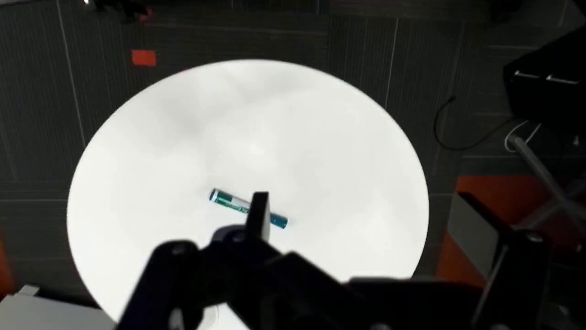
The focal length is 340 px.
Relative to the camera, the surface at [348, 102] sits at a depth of 511 millimeters.
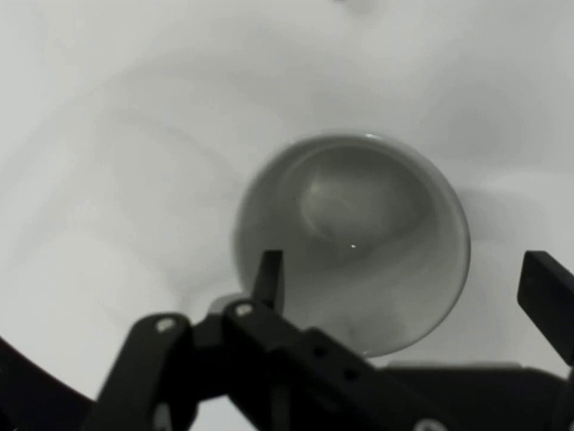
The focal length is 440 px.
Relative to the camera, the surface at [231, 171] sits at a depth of 266 millimeters.
